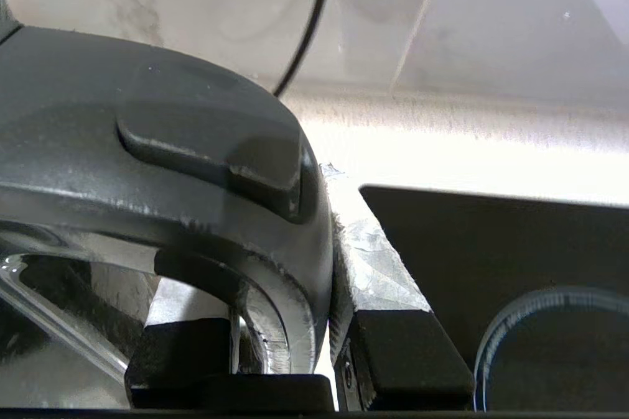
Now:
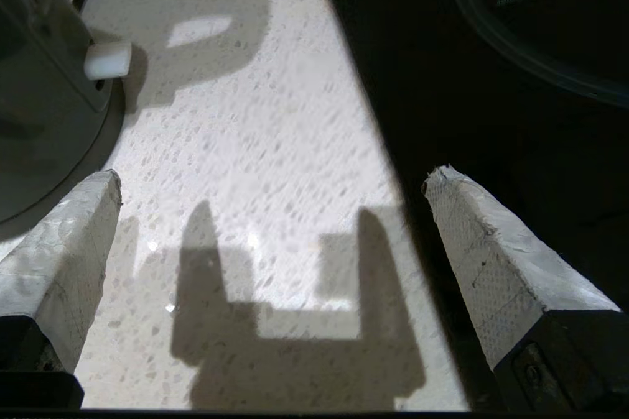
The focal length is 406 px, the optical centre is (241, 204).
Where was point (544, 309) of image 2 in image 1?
on the gripper
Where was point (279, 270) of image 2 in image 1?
out of view
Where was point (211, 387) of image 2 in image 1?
out of view
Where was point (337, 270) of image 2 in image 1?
out of view
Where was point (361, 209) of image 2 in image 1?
out of view
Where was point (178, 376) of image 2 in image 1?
out of view
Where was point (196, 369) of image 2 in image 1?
out of view
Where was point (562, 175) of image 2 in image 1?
out of view
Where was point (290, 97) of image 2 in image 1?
out of view
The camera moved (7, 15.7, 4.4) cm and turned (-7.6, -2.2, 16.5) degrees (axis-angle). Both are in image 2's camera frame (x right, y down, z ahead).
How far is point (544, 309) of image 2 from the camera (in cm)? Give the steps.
Match in image 1: it moves with the camera, so can't triangulate
Estimated depth ≈ 7.0 cm
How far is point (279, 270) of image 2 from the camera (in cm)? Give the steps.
Match in image 1: out of view, so can't triangulate
Estimated depth ≈ 16.3 cm
